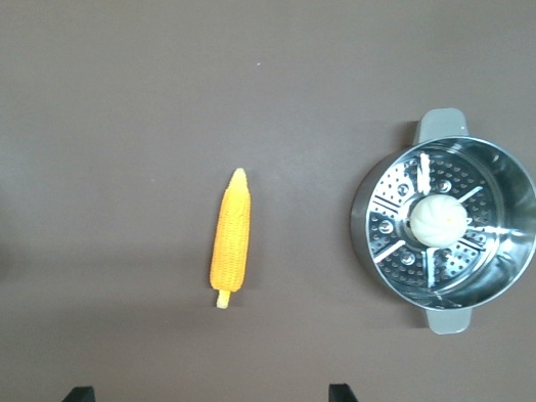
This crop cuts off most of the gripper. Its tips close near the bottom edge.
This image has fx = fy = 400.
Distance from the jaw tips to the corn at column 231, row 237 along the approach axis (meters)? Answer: 0.399m forward.
